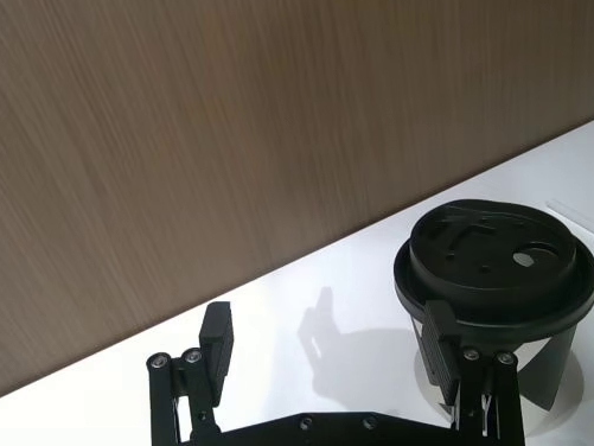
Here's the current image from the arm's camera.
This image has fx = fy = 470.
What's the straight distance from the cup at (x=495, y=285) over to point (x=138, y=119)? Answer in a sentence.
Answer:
Going straight from the cup at (x=495, y=285) to point (x=138, y=119) covers 25.4 centimeters.
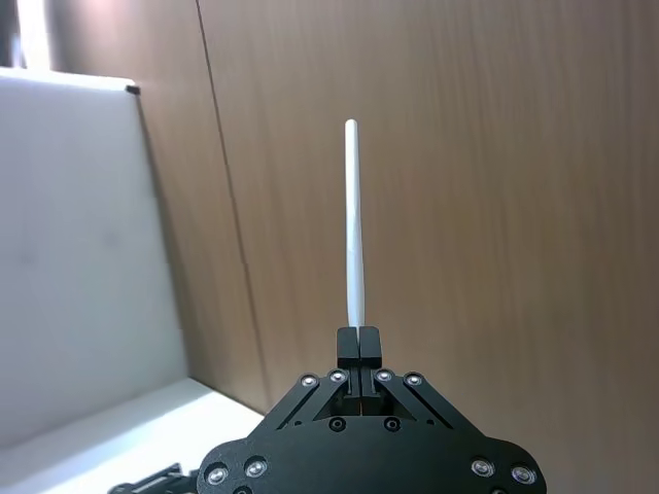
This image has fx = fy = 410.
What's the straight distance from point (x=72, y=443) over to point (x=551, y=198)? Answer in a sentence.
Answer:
Going straight from point (x=72, y=443) to point (x=551, y=198) covers 79.2 centimeters.
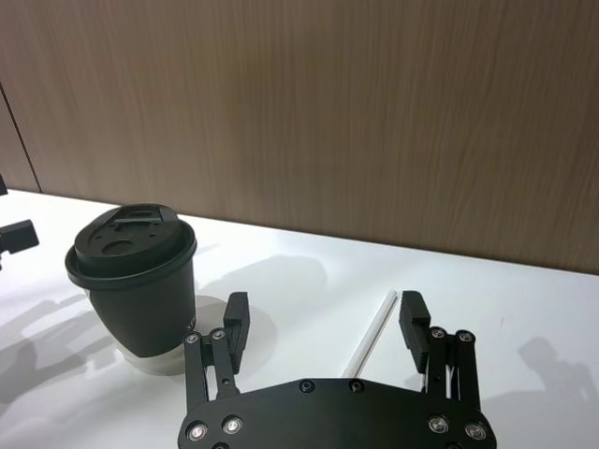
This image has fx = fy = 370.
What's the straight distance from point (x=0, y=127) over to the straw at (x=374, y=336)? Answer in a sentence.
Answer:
Going straight from point (x=0, y=127) to the straw at (x=374, y=336) covers 62.8 centimeters.
